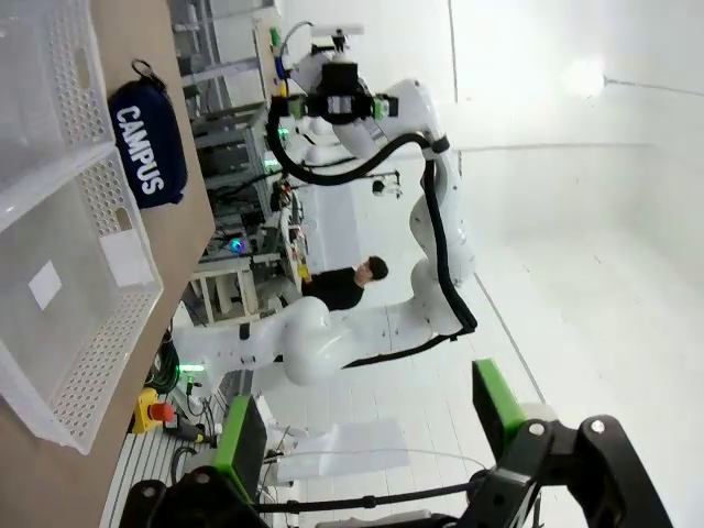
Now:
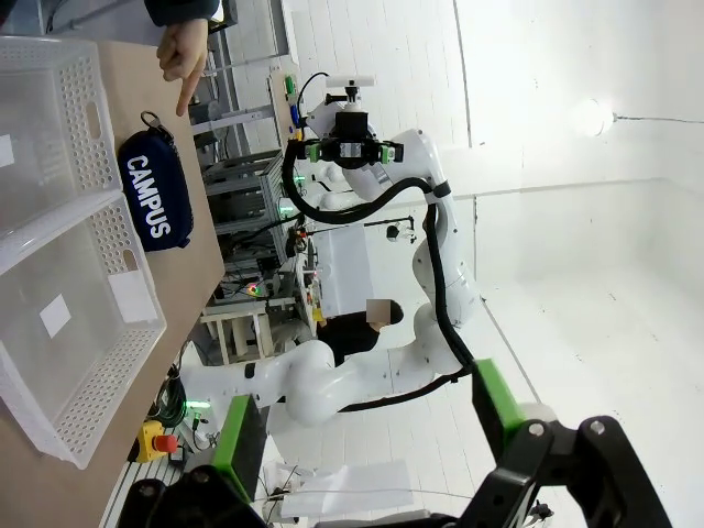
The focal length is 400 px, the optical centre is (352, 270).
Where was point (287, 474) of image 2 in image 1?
[280, 435]
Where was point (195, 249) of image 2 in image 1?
[187, 205]
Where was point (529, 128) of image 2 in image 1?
[517, 86]
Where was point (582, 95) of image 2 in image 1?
[572, 56]
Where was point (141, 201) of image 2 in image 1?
[132, 156]
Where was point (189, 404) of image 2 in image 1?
[182, 367]
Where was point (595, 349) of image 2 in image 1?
[578, 308]
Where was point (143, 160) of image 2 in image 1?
[135, 111]
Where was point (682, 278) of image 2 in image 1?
[666, 244]
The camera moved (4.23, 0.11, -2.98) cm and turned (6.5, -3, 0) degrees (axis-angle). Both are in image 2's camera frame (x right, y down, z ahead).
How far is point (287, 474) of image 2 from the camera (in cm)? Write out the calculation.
Match in image 1: (280, 435)
Lens distortion: too large to triangulate
Depth ≈ 126.0 cm
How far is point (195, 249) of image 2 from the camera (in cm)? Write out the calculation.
Match in image 1: (187, 205)
Lens distortion: too large to triangulate
Depth ≈ 86.3 cm
